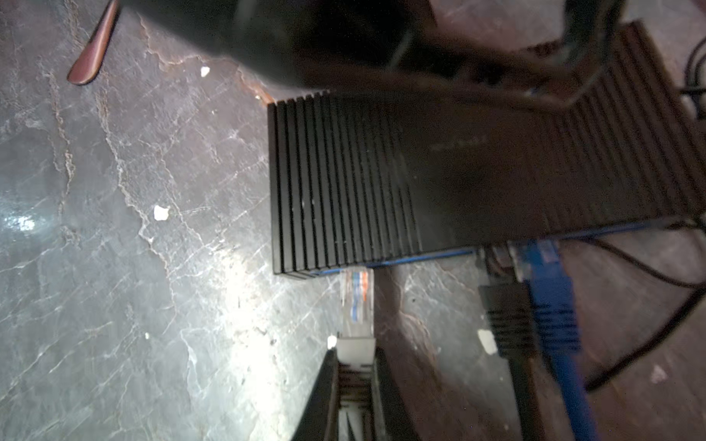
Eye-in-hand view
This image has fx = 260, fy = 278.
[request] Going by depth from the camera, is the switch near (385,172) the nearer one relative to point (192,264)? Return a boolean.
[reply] True
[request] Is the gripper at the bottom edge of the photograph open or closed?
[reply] The gripper appears to be closed on a connector.
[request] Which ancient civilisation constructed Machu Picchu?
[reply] Machu Picchu was constructed by the Inca civilisation.
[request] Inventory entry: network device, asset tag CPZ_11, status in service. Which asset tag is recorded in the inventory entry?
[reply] The recorded asset tag is CPZ_11.
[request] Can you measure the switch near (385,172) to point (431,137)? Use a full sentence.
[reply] Measured in 3D, the distance from the switch near (385,172) to point (431,137) is 2.1 cm.
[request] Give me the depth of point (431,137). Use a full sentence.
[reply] The picture puts point (431,137) at a depth of 9.3 cm.
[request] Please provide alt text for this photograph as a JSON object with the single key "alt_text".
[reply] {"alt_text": "A gripper holds a cable connector at the edge of a black electronic device resting on a grey, veined surface, with other cables nearby."}
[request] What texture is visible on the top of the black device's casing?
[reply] Parallel raised ridges
